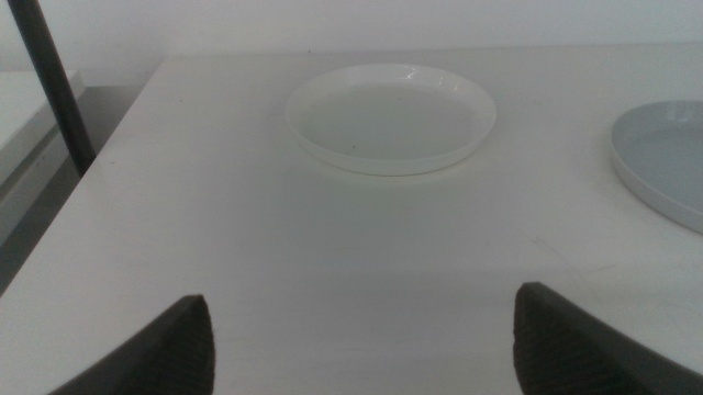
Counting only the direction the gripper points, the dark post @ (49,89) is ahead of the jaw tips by 11.2 inches.
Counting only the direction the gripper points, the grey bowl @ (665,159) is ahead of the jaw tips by 11.0 inches.
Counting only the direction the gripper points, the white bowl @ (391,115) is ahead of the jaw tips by 14.2 inches.
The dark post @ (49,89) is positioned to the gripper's left.
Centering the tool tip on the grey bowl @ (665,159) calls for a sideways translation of 9.7 inches right.
